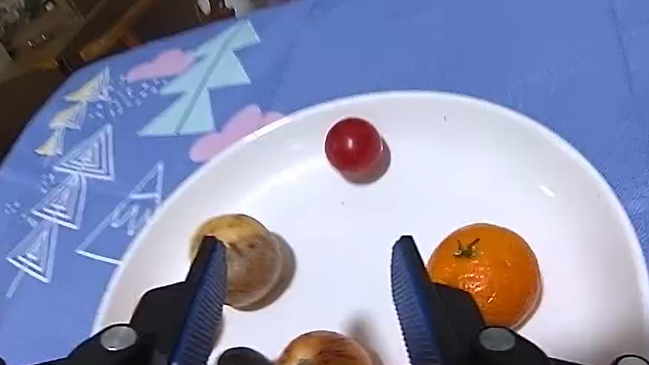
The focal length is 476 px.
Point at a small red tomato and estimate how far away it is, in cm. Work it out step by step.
Location: (351, 145)
Edges: (341, 120), (366, 171)
Span in pixels = sqrt((366 - 341)**2 + (171 - 120)**2) = 57 px
Physical span ~ 3.0 cm
Depth = focal length * physical span / span in pixels = 476 * 3.0 / 57 = 25.1 cm
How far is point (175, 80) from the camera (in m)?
0.443
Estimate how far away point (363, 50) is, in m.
0.351
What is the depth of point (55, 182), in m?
0.423
